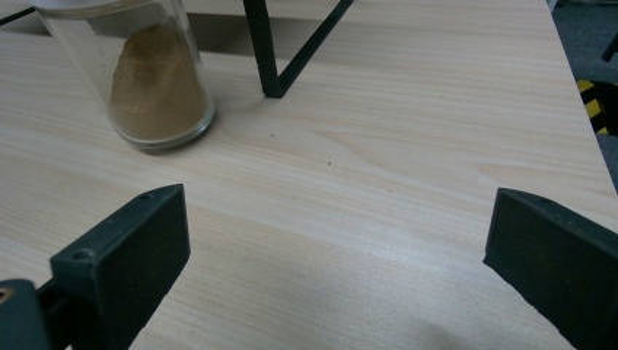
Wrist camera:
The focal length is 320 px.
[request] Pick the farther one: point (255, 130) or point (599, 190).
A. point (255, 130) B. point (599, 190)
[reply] A
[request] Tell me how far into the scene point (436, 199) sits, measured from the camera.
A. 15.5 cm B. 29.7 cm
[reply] A
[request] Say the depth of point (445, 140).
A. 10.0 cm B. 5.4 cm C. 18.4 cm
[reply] C
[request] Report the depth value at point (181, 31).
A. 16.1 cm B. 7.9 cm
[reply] A
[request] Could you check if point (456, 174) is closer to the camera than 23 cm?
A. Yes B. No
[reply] A
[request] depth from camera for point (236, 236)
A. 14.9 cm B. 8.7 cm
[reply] A
